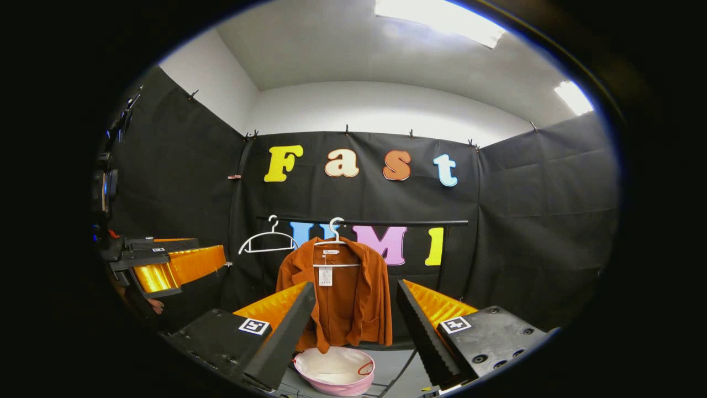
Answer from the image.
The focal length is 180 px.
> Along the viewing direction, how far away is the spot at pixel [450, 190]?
It's roughly 1116 mm from the lens.
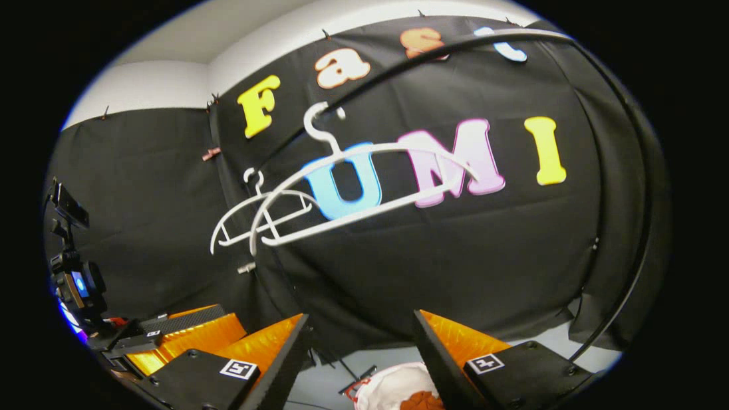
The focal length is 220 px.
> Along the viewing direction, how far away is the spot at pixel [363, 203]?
It's roughly 783 mm from the lens.
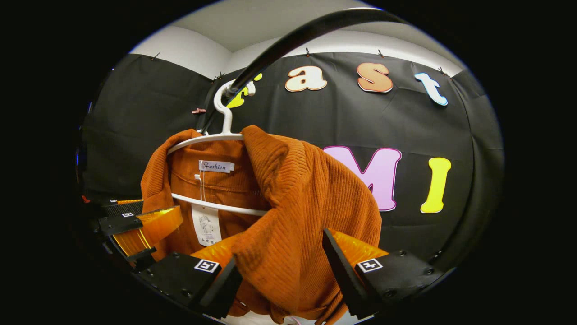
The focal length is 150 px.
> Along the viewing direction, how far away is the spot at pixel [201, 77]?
It's roughly 798 mm from the lens.
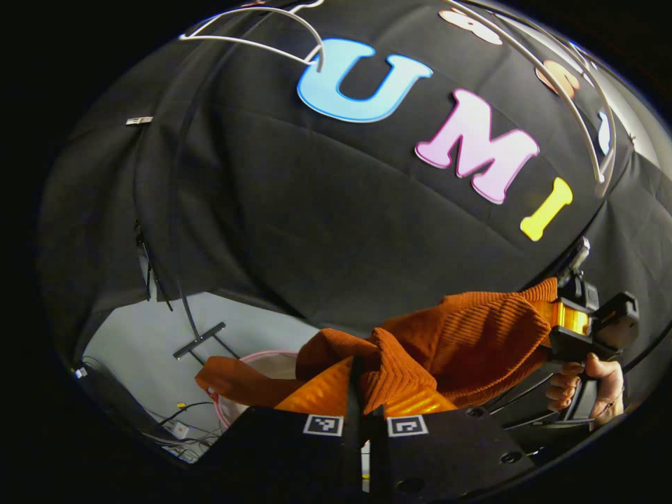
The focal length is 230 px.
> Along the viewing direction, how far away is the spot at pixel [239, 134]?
It's roughly 523 mm from the lens.
